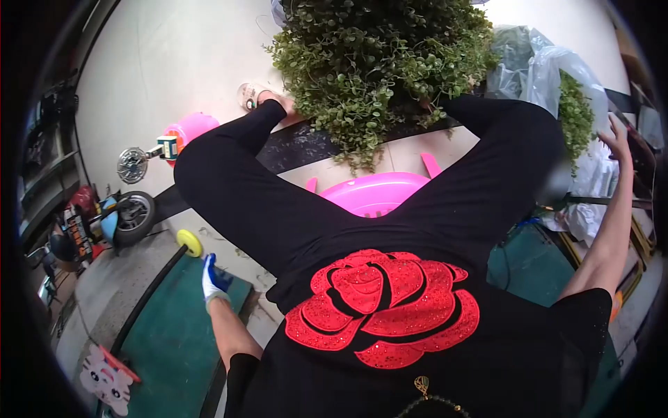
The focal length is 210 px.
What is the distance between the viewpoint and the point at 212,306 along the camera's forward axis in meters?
0.40

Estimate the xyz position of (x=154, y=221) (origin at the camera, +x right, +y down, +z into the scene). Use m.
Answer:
(-1.190, 0.104, 0.928)

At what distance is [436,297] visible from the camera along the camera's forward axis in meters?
0.18

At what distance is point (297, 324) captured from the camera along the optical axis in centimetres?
18.6

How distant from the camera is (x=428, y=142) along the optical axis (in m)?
0.67

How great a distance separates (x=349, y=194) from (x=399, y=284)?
0.29 meters

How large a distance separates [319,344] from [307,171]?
64.8cm

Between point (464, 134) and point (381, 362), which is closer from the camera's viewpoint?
point (381, 362)

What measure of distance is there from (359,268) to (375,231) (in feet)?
0.32

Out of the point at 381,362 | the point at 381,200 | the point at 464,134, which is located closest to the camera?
the point at 381,362

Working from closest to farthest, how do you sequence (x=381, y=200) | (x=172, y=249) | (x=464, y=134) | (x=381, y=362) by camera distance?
(x=381, y=362)
(x=381, y=200)
(x=464, y=134)
(x=172, y=249)

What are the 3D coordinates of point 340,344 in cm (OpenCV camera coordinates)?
(-0.5, 12.5, 16.2)

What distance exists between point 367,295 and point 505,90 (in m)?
0.66

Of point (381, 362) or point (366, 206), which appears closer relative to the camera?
point (381, 362)

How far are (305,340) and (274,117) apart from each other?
50.8 centimetres

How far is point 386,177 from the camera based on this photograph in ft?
1.58

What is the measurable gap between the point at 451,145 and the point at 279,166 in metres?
0.62

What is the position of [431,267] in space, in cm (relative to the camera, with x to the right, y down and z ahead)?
(9.5, 7.0, 21.5)

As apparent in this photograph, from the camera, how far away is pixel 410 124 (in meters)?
0.61

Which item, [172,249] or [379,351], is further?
[172,249]

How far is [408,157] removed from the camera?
27.93 inches

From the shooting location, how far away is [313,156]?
0.73 meters

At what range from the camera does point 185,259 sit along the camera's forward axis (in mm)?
997
